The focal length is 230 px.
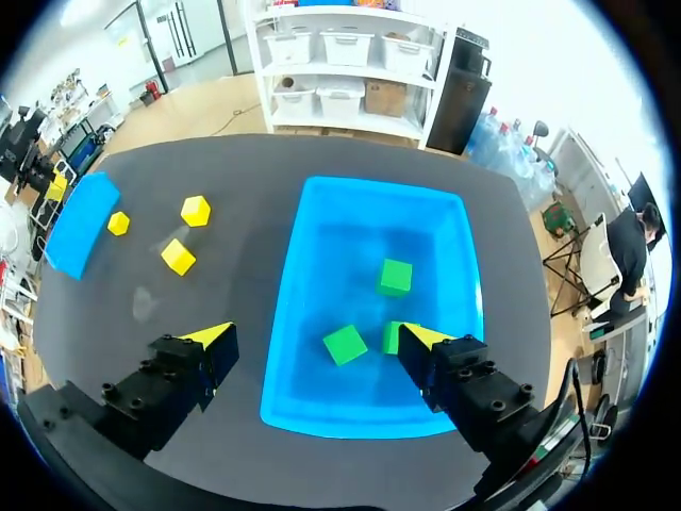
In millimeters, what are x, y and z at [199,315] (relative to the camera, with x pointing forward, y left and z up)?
(228, 150, -80)

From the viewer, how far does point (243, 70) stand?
7.331 feet

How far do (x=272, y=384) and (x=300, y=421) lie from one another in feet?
0.109

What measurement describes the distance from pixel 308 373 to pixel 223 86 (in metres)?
3.214

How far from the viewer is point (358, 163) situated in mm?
333

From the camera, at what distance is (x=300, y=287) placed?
217mm

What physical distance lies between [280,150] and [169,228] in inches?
8.77

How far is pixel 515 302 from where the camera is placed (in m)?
0.222

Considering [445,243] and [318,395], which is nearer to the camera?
[318,395]

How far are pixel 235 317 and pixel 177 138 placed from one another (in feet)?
7.346

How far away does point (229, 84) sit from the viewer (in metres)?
2.151

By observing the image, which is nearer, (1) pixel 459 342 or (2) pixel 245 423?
(1) pixel 459 342

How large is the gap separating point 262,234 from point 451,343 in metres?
0.246

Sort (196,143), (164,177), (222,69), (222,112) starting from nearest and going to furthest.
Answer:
(164,177)
(196,143)
(222,112)
(222,69)

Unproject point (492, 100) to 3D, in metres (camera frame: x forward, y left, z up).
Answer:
(1.038, -1.217, 1.088)

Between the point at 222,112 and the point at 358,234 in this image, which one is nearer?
the point at 358,234

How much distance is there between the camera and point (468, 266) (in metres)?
0.176

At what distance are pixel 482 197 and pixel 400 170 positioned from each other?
0.496 ft

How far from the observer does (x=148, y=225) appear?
293mm

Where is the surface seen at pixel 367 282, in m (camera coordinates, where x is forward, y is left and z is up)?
(0.240, -0.044, -0.037)

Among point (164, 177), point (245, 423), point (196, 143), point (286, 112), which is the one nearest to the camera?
point (245, 423)

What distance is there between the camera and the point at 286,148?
13.96 inches

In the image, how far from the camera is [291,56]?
0.967 metres
